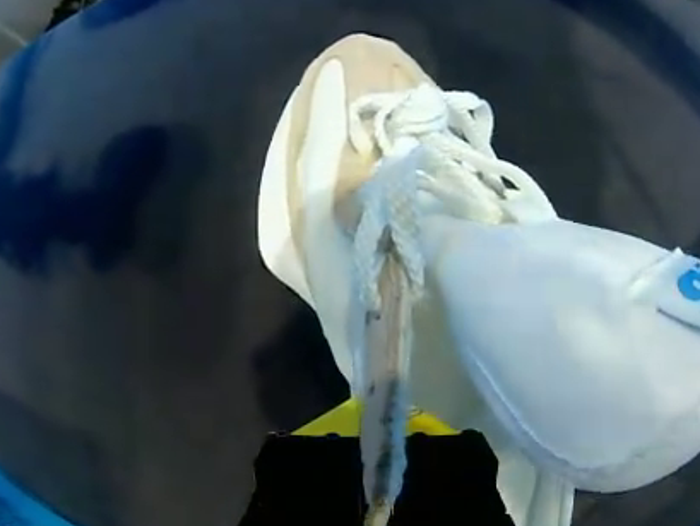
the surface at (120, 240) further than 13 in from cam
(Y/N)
N

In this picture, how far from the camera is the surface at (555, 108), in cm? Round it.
approx. 22 cm

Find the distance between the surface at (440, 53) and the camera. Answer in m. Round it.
approx. 0.23 m

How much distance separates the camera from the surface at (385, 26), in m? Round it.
approx. 0.24 m

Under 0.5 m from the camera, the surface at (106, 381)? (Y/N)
Y

